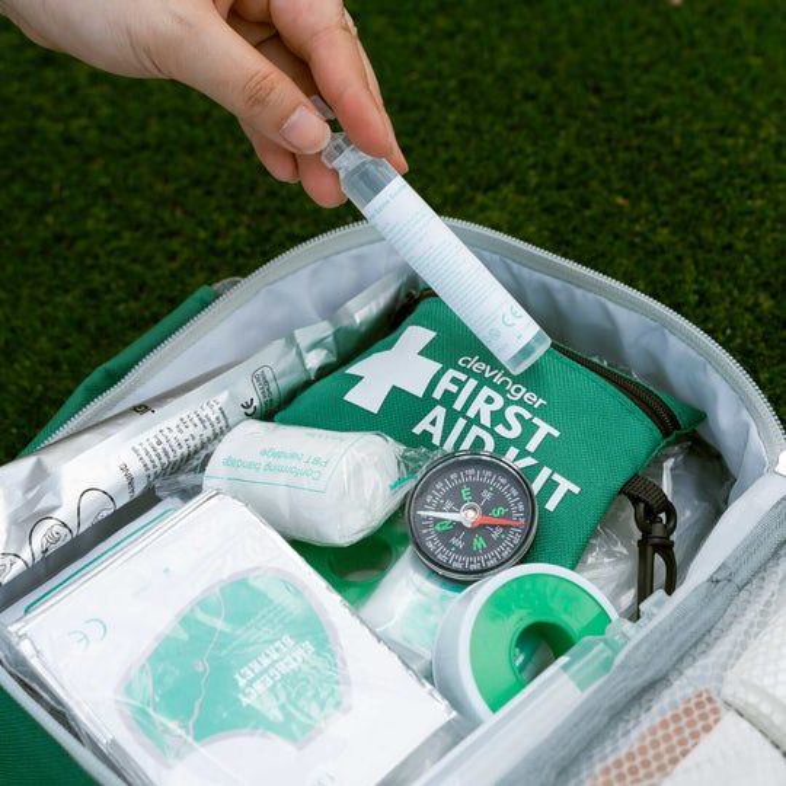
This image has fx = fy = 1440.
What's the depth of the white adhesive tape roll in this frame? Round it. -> About 47 centimeters.
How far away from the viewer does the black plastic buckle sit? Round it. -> About 51 centimeters.
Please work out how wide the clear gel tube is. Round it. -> About 2 centimeters.
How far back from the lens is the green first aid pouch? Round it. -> About 53 centimeters.
